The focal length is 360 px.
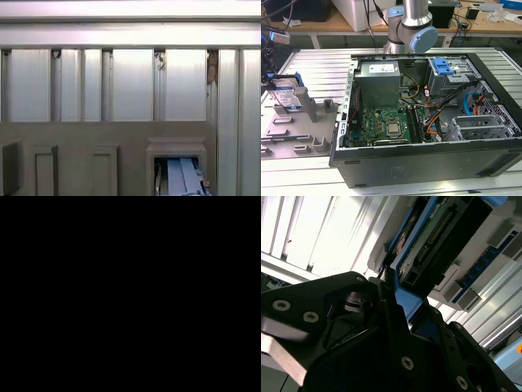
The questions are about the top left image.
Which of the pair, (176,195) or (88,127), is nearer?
(176,195)

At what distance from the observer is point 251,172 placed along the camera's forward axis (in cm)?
26.6

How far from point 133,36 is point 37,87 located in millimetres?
83

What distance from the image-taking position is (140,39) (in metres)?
0.27

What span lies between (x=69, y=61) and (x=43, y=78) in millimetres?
24

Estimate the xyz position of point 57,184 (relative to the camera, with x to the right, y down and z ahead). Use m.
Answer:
(-0.053, 0.064, 0.273)

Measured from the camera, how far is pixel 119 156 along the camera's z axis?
26.7 centimetres

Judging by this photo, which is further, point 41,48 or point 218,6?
point 41,48

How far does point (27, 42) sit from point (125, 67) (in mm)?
79

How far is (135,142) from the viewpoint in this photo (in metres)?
0.27

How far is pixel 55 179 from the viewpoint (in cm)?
27.1

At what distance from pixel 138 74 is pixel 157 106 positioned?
1.11 inches

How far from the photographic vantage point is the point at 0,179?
0.865 feet

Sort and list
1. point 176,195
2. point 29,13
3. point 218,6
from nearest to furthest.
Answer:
point 176,195 → point 218,6 → point 29,13

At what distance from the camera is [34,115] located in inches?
11.28

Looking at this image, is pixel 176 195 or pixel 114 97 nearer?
pixel 176 195

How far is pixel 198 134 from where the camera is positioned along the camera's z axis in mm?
261

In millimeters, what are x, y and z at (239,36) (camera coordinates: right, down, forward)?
(81, -45, 263)

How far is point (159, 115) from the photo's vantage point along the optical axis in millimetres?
275

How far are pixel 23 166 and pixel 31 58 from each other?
82mm

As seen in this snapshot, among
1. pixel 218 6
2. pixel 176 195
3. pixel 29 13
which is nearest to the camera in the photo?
pixel 176 195

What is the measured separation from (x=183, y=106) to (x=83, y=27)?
9.8 centimetres

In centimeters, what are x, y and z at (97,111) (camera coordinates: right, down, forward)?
(-2.5, 1.0, 28.0)
